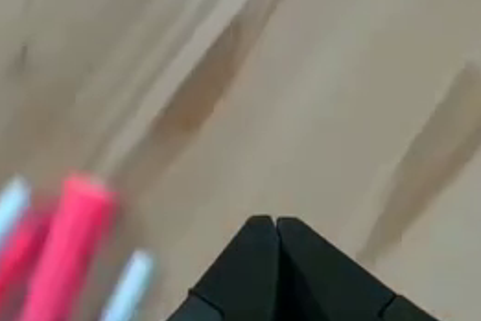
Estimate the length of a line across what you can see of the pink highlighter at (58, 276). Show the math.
Actual size ≈ 1.7 cm
Opposite edges: (38, 269), (81, 285)
Size in pixels = √((81 − 38)² + (285 − 269)²) = 46 px
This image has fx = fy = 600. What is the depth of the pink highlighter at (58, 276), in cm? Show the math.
Depth = focal length × actual size ÷ size in pixels = 600 × 1.7 ÷ 46 = 22.2 cm
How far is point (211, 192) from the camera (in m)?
0.23
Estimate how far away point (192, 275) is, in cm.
23.3
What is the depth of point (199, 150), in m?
0.23
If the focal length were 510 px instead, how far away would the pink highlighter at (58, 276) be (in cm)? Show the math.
Depth = focal length × actual size ÷ size in pixels = 510 × 1.7 ÷ 46 = 18.8 cm
